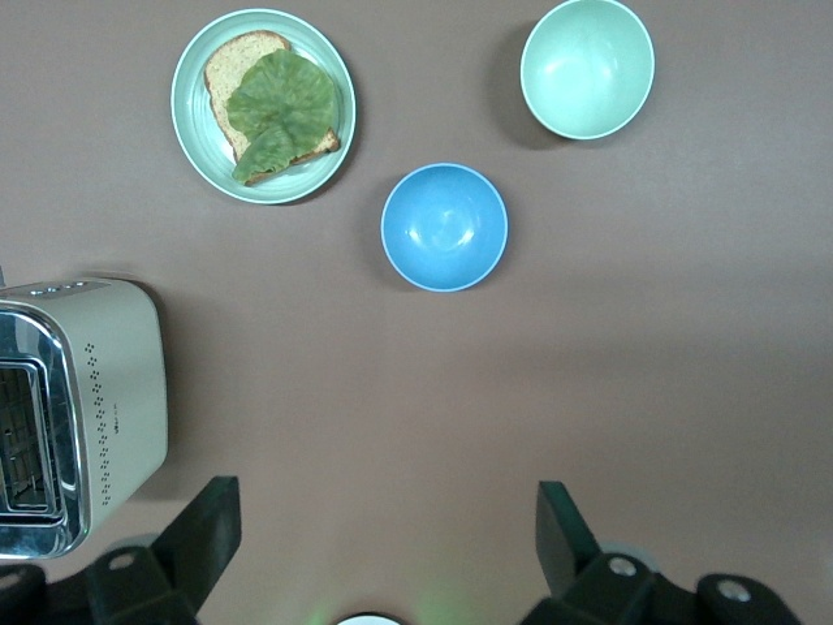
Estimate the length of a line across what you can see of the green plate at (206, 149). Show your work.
True size ~ 19.8 cm
Opposite edges: (172, 106), (355, 106)
Size in pixels = 355 - 172 = 183 px
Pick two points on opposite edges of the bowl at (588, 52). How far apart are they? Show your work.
True size ~ 13.4 cm
Opposite edges: (521, 69), (654, 69)
Size in pixels = 654 - 521 = 133 px
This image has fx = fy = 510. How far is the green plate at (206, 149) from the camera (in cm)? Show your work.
Depth = focal length * true size / size in pixels = 510 * 19.8 / 183 = 55.2 cm
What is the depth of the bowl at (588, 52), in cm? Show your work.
Depth = focal length * true size / size in pixels = 510 * 13.4 / 133 = 51.4 cm
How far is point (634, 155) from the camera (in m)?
0.574
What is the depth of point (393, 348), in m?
0.619
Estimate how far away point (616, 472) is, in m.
0.651
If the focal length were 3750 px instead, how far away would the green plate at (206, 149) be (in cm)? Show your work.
Depth = focal length * true size / size in pixels = 3750 * 19.8 / 183 = 405.7 cm
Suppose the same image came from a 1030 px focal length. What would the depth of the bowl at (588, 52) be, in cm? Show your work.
Depth = focal length * true size / size in pixels = 1030 * 13.4 / 133 = 103.8 cm
